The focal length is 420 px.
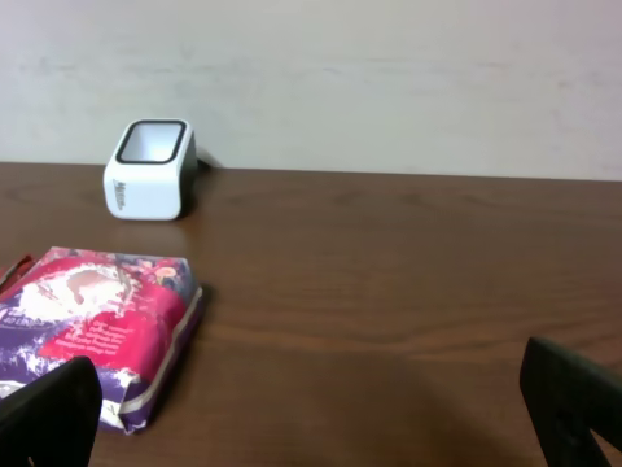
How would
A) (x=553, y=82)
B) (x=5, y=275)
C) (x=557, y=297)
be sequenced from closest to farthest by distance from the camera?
(x=5, y=275) → (x=557, y=297) → (x=553, y=82)

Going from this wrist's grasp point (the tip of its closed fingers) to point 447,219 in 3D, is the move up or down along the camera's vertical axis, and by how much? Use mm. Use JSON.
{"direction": "up", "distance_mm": 50}

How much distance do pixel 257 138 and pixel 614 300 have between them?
0.45m

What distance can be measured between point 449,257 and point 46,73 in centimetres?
58.3

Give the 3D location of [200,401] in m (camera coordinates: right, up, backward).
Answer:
(-0.075, -0.113, -0.281)

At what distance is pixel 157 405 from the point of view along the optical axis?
27.8cm

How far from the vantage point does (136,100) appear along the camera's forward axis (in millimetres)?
581

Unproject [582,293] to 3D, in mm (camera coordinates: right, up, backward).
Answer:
(244, -54, -384)

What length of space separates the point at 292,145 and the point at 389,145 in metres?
0.14

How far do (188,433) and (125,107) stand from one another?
48.4 cm

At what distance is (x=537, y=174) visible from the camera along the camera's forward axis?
1.961ft

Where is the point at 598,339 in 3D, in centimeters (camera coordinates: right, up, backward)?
(22.5, -8.3, -33.5)

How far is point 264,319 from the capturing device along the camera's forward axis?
34.9 centimetres

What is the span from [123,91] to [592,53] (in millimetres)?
607

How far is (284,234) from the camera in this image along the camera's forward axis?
0.47m

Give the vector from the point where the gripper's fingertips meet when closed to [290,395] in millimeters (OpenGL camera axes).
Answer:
(-11, -76, -192)

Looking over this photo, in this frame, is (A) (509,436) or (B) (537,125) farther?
(B) (537,125)

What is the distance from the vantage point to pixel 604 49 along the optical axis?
51.2 cm

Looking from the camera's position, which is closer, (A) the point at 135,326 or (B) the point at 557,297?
(A) the point at 135,326

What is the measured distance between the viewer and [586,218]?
19.78 inches

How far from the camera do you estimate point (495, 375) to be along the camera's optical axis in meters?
0.30

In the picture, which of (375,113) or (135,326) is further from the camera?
(375,113)

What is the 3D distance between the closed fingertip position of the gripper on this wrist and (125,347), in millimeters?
191

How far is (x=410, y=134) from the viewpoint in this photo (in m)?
0.58

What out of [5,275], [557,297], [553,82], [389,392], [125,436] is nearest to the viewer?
[125,436]

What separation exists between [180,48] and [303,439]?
493 mm

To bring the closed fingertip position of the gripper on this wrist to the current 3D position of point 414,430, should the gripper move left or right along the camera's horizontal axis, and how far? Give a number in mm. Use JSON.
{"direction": "right", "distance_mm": 68}
